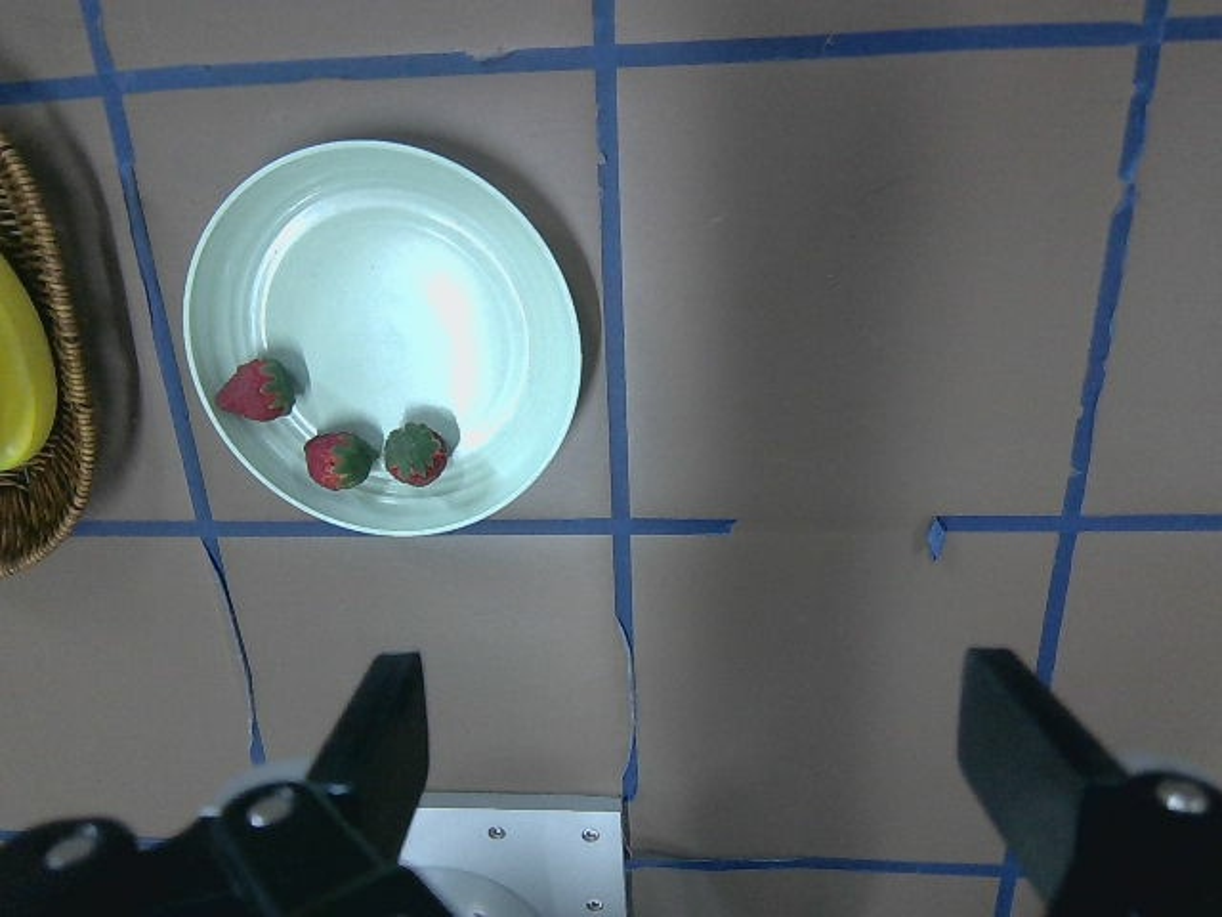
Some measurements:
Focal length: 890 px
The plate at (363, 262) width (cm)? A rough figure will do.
19 cm or so.
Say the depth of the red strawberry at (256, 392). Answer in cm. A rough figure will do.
44 cm or so.
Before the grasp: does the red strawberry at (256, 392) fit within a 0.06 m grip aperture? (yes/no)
yes
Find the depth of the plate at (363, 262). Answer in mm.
It's about 437 mm away.
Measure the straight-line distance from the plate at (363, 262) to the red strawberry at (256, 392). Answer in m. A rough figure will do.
The distance is about 0.08 m.
